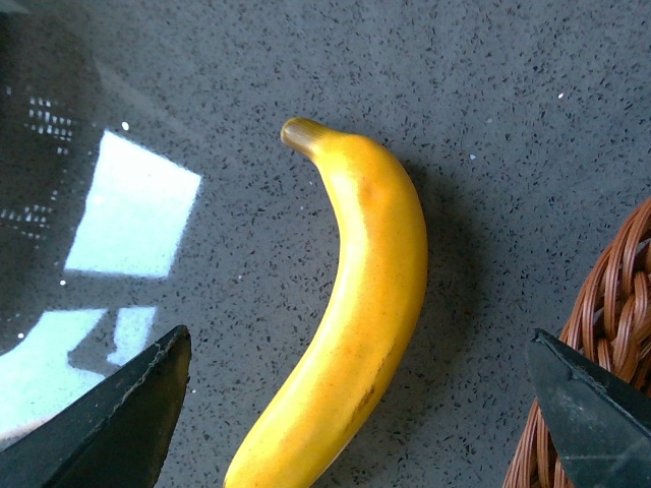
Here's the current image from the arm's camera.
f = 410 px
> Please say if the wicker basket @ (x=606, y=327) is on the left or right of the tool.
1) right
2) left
1
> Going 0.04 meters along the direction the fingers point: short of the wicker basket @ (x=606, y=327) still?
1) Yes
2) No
2
